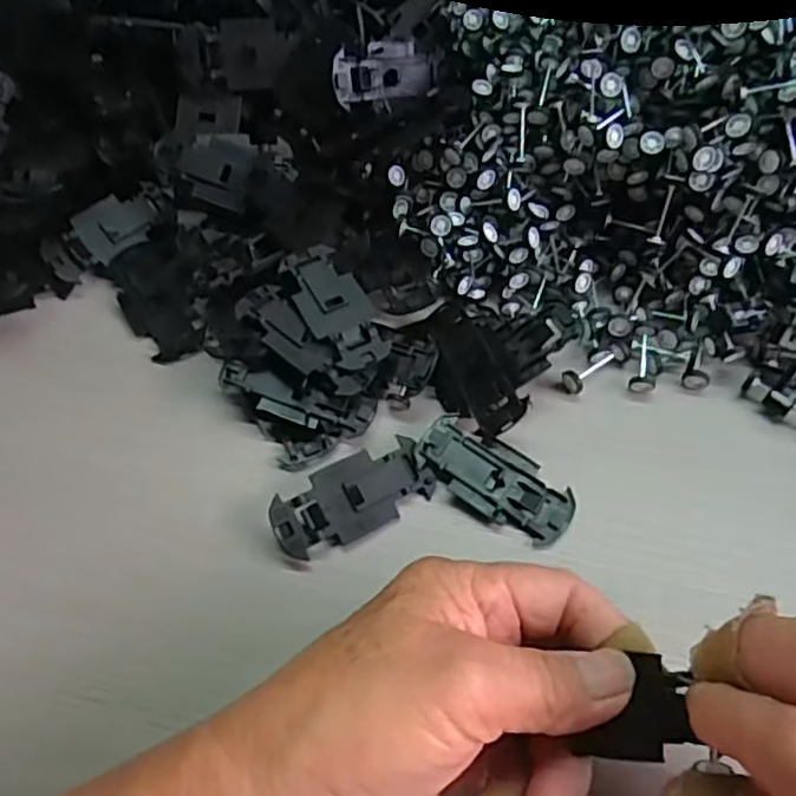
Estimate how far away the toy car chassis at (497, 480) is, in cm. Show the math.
Edges: (423, 434), (567, 530)
Actual span ≈ 6.8 cm
Span in the image = √((567 − 423)² + (530 − 434)²) = 173 px
Focal length ≈ 720 px
Distance = focal length × actual span / span in the image = 720 × 6.8 / 173 = 28.3 cm
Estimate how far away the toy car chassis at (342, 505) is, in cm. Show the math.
Edges: (277, 545), (430, 469)
Actual span ≈ 6.6 cm
Span in the image = √((430 − 277)² + (545 − 469)²) = 171 px
Distance = focal length × actual span / span in the image = 720 × 6.6 / 171 = 27.8 cm
